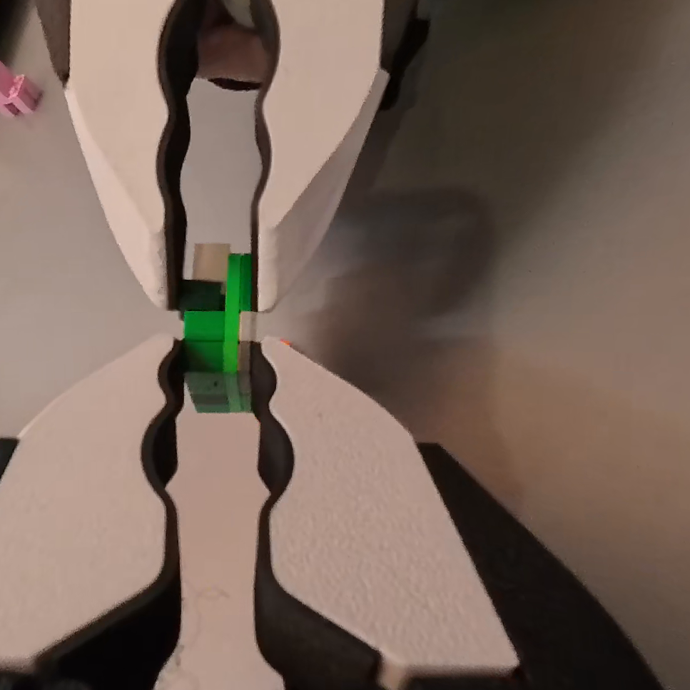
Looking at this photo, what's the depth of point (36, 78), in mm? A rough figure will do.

336

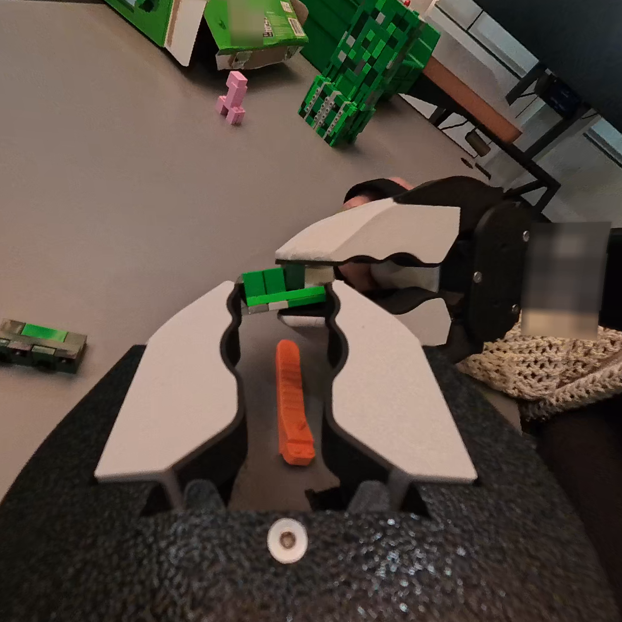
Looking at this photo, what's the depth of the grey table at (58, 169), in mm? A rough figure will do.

194

